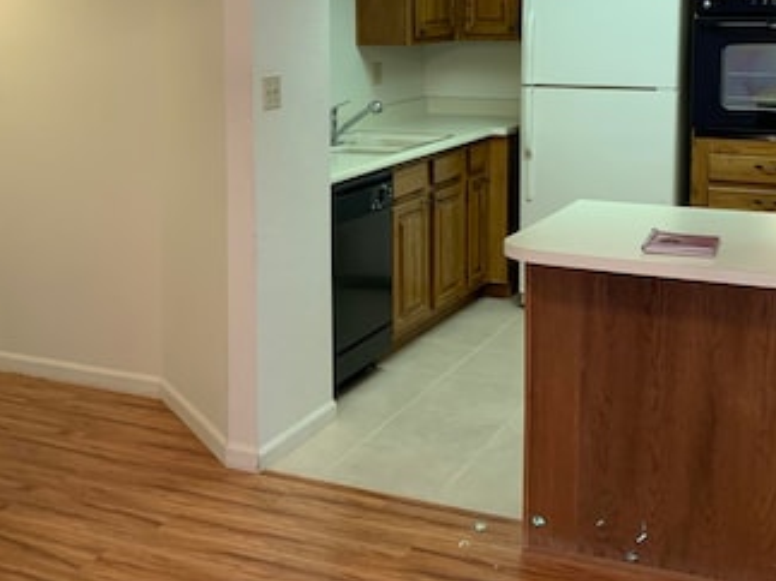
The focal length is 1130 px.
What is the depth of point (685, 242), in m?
3.037
